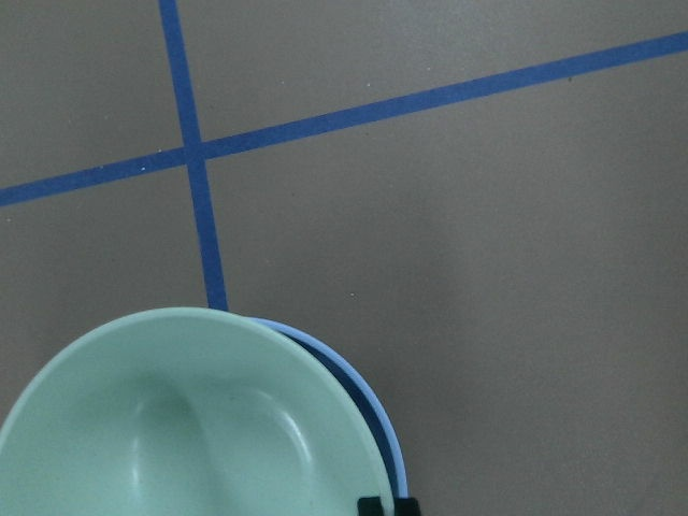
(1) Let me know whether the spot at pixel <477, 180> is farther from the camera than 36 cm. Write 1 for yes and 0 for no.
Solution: 0
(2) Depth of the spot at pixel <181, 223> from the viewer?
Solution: 26 cm.
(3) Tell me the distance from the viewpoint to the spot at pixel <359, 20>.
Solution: 27 cm.
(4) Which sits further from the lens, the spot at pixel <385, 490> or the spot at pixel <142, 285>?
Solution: The spot at pixel <142, 285>.
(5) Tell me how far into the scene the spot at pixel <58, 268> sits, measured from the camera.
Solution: 27 cm.
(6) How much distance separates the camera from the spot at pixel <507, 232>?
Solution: 25 cm.
